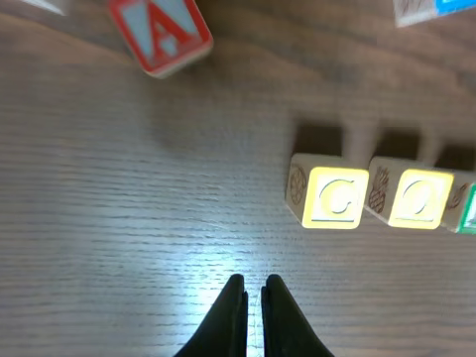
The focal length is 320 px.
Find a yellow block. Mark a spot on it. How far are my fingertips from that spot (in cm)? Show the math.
Where the fingertips would meet: at (248, 292), depth ≈ 9.5 cm
Yellow block: at (424, 184), depth ≈ 15.9 cm
Ahead = object depth − fingertip depth = 15.9 − 9.5 = 6.4 cm
Right of the fingertips ≈ 8.7 cm
Down from the fingertips ≈ -3.1 cm
Distance = √(ahead² + right² + down²) = √(6.4² + 8.7² + (-3.1)²) = 11.2 cm
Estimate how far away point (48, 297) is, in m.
0.17
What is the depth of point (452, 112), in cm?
18.4
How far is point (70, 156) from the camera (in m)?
0.15
